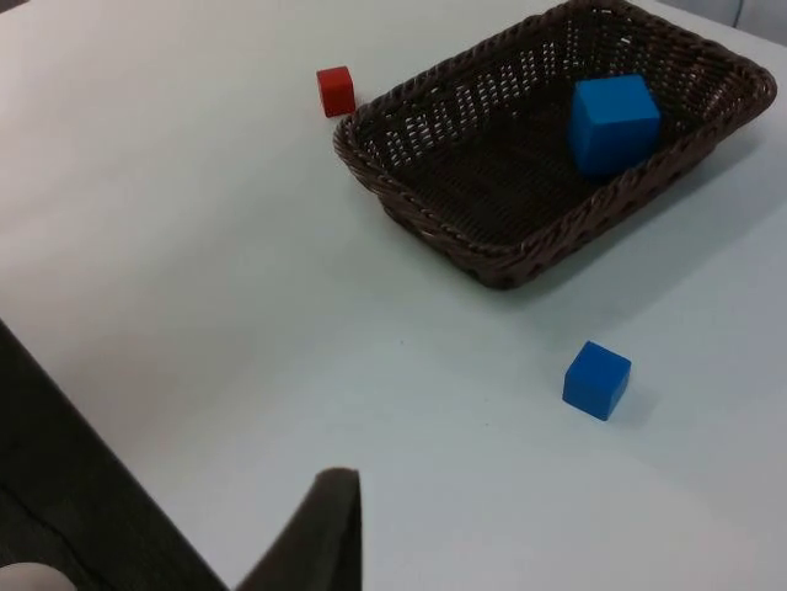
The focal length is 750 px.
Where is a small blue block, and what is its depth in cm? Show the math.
Position in the image: (597, 379)
Endpoints: (581, 410), (610, 351)
Apparent size = sqrt((610 - 581)^2 + (410 - 351)^2) = 66 px
Real size ≈ 4.0 cm
Depth = focal length * real size / apparent size = 750 * 4.0 / 66 = 45.5 cm
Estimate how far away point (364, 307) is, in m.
0.520
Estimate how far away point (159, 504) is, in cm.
43.6
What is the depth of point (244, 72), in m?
0.732
